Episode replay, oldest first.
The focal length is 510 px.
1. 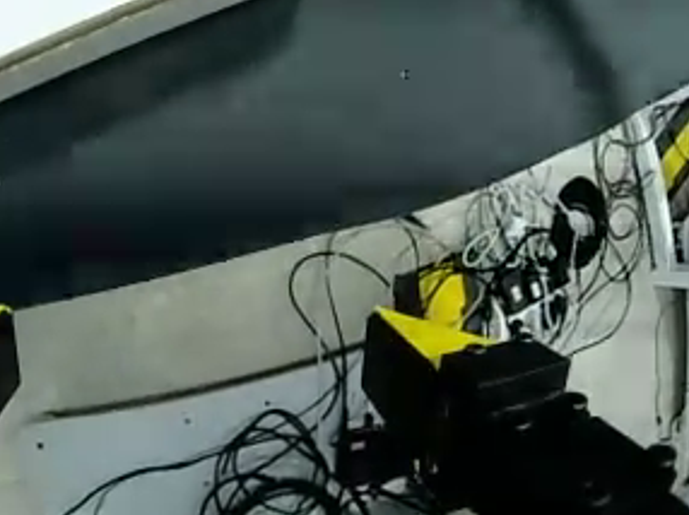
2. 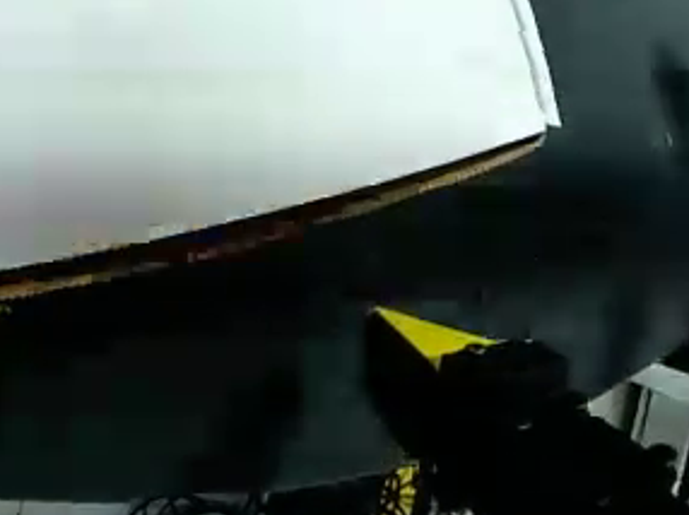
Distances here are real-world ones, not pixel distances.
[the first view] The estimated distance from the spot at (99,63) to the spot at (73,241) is 0.074 m.
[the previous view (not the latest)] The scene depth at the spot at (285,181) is 0.203 m.
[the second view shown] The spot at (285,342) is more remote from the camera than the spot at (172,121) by 0.059 m.
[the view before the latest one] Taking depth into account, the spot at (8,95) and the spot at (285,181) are 0.118 m apart.
